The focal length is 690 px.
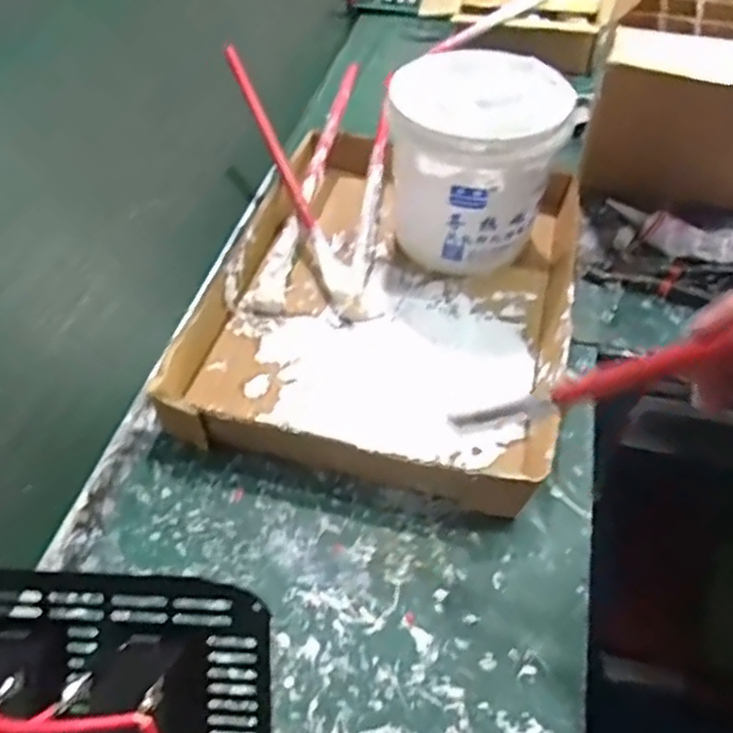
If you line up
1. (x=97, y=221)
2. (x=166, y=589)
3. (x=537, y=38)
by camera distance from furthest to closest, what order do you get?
(x=97, y=221) > (x=537, y=38) > (x=166, y=589)

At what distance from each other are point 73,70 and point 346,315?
1.659 metres

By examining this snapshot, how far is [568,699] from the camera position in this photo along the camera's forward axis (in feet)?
1.076

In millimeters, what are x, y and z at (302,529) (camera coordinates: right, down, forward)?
(-36, 90, 385)

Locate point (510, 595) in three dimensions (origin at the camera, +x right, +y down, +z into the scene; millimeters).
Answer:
(75, 119, 362)

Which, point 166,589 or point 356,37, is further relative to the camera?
point 356,37

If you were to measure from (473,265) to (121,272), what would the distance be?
65.44 inches

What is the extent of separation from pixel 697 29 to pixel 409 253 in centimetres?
25.1

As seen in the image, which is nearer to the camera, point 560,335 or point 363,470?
point 363,470

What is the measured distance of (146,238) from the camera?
2013 mm

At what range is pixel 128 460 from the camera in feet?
1.362

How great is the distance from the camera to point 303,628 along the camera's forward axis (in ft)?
1.141

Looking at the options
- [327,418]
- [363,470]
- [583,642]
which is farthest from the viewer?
[327,418]

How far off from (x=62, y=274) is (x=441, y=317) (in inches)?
64.33

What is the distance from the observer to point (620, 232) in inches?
21.12

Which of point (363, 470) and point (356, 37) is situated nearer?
point (363, 470)

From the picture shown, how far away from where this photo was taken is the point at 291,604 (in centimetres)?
35.6

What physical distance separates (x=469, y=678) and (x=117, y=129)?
191.7cm

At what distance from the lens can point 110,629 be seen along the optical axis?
281mm

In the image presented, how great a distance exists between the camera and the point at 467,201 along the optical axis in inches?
18.29

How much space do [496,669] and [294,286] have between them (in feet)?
0.955

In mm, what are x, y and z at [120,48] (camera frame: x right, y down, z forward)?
(-655, -847, 1809)

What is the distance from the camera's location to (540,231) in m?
0.572
